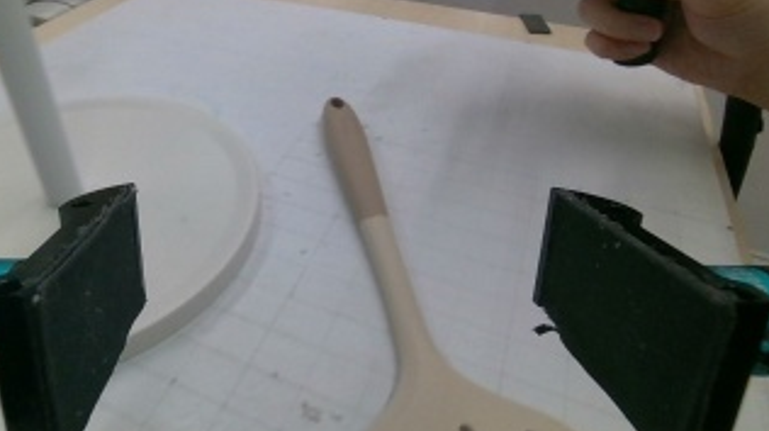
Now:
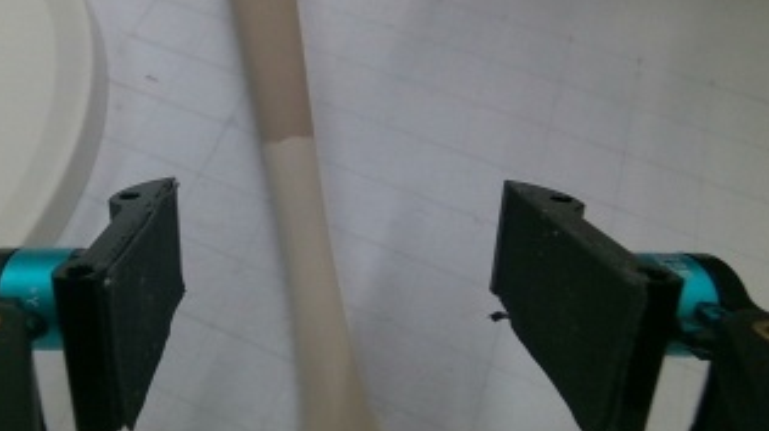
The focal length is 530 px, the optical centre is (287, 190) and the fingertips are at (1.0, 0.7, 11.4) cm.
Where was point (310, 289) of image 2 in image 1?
[395, 297]
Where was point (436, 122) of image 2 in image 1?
[462, 218]
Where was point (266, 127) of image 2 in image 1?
[359, 213]
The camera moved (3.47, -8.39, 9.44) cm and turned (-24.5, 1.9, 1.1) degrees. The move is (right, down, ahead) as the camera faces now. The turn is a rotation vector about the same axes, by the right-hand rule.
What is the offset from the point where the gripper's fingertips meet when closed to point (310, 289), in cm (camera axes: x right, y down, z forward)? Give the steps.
In image 1: (395, 297)
Lens distortion: small
With the camera's turn undone = (395, 297) rotated by (24.5, -1.9, -1.1) degrees = (377, 65)
Parallax in y = 65 - 289 = -224 px
Pixels from centre = 65 - 190 = -125 px
Depth = (focal length · move down - pixels from centre · move ahead) / parallax = (530 · (-8.39) - (-125) · 9.44) / (-224) = (-4446.7 - (-1180)) / (-224) = -3266.7 / (-224) = 14.6 cm
Right of the camera = (x - centre x) · depth / focal length = (310 - 287) · 14.6 / 530 = 0.6 cm
Down from the camera = (y - centre y) · depth / focal length = (289 - 190) · 14.6 / 530 = 2.7 cm
Offset = (right, down, depth) - fingertips = (0.6, 2.7, 14.6) - (1.0, 0.7, 11.4) = (-0.4, 2.0, 3.2) cm
If I closed now, would that point be between the fingertips? no
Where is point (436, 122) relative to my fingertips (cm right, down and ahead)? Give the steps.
In image 1: (462, 218)
Lens distortion: small
With the camera's turn undone = (462, 218) rotated by (24.5, -1.9, -1.1) degrees = (453, -21)
Parallax in y = -21 - 122 = -143 px
Pixels from centre = -21 - 190 = -211 px
Depth = (focal length · move down - pixels from centre · move ahead) / parallax = (530 · (-8.39) - (-211) · 9.44) / (-143) = (-4446.7 - (-1991.84)) / (-143) = -2454.86 / (-143) = 17.2 cm
Right of the camera = (x - centre x) · depth / focal length = (436 - 287) · 17.2 / 530 = 4.8 cm
Down from the camera = (y - centre y) · depth / focal length = (122 - 190) · 17.2 / 530 = -2.2 cm
Offset = (right, down, depth) - fingertips = (4.8, -2.2, 17.2) - (1.0, 0.7, 11.4) = (3.8, -2.9, 5.8) cm
If I closed now, would that point be between the fingertips? no
